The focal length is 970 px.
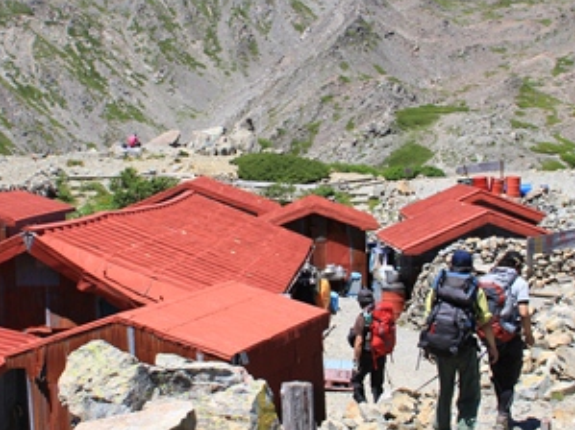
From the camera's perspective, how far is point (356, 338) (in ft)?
37.9

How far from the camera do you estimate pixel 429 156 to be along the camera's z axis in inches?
2018

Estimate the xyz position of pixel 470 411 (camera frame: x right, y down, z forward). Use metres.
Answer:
(1.75, 1.89, 9.32)

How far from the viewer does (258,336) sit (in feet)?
27.6

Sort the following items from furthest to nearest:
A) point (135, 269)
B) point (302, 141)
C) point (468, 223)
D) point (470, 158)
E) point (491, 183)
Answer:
point (302, 141) → point (470, 158) → point (491, 183) → point (468, 223) → point (135, 269)

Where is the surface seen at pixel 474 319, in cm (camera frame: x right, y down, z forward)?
(170, 96, 890)

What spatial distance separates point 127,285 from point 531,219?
1585cm

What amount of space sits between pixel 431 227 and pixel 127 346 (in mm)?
13711

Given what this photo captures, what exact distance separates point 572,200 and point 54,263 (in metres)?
23.6

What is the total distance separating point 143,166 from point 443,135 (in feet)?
63.6

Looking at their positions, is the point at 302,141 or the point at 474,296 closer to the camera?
the point at 474,296

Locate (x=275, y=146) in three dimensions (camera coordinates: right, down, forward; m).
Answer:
(-0.91, -5.28, 75.13)

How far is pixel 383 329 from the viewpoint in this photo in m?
11.5

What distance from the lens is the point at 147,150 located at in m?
47.6

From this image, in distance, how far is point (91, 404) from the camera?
640cm

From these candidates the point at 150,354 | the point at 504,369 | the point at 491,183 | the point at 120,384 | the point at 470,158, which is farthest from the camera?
the point at 470,158

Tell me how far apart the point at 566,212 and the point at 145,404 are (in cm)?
2342

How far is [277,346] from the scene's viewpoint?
8691mm

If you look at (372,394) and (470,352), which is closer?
(470,352)

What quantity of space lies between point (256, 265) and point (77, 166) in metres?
29.3

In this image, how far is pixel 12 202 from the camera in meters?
24.6

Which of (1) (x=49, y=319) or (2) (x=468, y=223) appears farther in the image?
(2) (x=468, y=223)

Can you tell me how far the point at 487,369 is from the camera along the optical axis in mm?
13745
